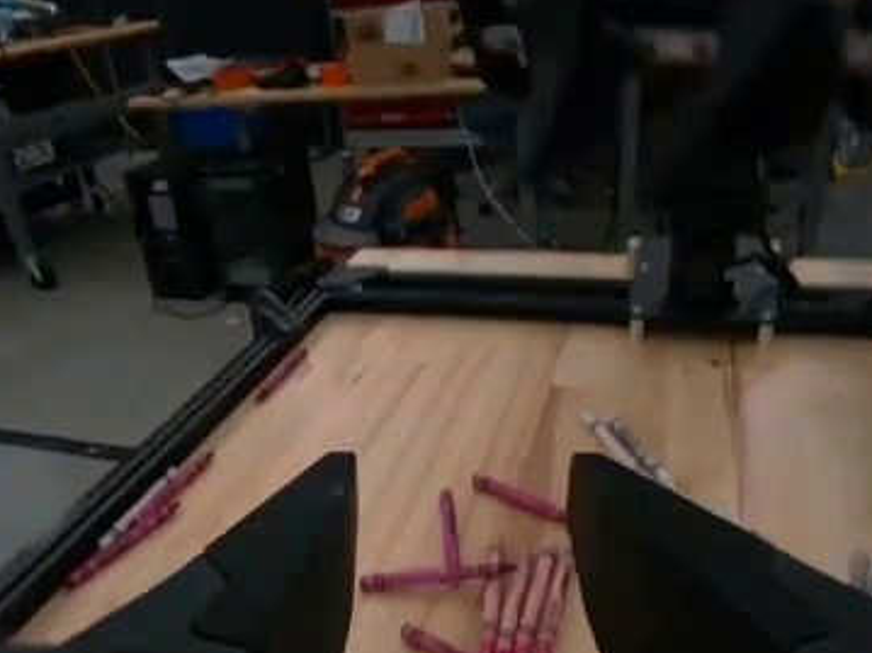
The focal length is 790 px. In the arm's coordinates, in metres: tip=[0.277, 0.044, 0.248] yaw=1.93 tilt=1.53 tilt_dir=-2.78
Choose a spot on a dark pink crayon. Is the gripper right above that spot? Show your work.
Dark pink crayon: pixel (409, 578)
Where the gripper would land: below the picture
Gap right in the picture ≈ -0.026 m
Gap up in the picture ≈ 0.273 m
Picture right, in the arm's axes = (cos(yaw), sin(yaw)) = (cos(1.93), sin(1.93)) = (-0.352, 0.936)
Picture up, in the arm's axes = (-sin(yaw), cos(yaw)) = (-0.936, -0.352)
Move = gap right · picture right + gap up · picture up = -0.026 · (-0.352, 0.936) + 0.273 · (-0.936, -0.352) = (-0.246, -0.120) m
Target = tip + move = (0.277, 0.044) + (-0.246, -0.120) = (0.031, -0.076) m
Distance to move = √((-0.246)² + (-0.120)²) = 0.274 m
Lined up (within 0.02 m)? 0.274 ≥ 0.02, so no
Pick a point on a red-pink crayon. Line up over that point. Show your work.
Red-pink crayon: pixel (431, 644)
Where the gripper would land: below the picture
Gap right in the picture ≈ -0.014 m
Gap up in the picture ≈ 0.224 m
Picture right, in the arm's axes = (cos(yaw), sin(yaw)) = (cos(1.93), sin(1.93)) = (-0.352, 0.936)
Picture up, in the arm's axes = (-sin(yaw), cos(yaw)) = (-0.936, -0.352)
Move = gap right · picture right + gap up · picture up = -0.014 · (-0.352, 0.936) + 0.224 · (-0.936, -0.352) = (-0.205, -0.092) m
Target = tip + move = (0.277, 0.044) + (-0.205, -0.092) = (0.072, -0.048) m
Distance to move = √((-0.205)² + (-0.092)²) = 0.225 m
Lined up to begin with (within 0.02 m)? 0.225 ≥ 0.02, so no
